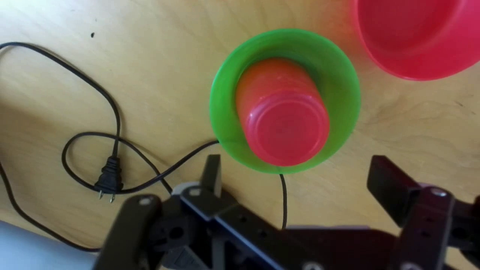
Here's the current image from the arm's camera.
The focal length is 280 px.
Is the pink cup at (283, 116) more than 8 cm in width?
No.
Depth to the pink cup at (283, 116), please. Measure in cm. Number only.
18
